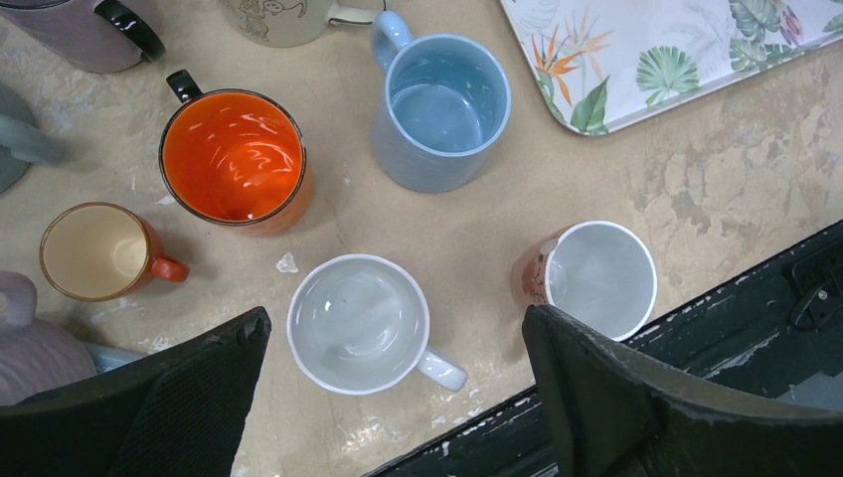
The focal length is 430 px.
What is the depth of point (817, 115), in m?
0.453
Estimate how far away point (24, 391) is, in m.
0.248
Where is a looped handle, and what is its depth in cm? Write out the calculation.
Pixel: (19, 290)
Opposite edges: (18, 273), (18, 327)
Span in the image = 327 − 273 = 54 px
Actual span ≈ 3.4 cm
Distance from the camera = focal length × actual span ÷ span in the image = 430 × 3.4 ÷ 54 = 27.1 cm
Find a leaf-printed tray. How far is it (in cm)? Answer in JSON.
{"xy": [627, 57], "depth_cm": 41.5}
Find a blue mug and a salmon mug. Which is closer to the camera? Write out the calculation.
Blue mug: at (446, 96), depth ≈ 37.6 cm
Salmon mug: at (103, 257), depth ≈ 27.5 cm
Depths: 27.5 < 37.6
Closer: salmon mug
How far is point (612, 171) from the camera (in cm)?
40.4
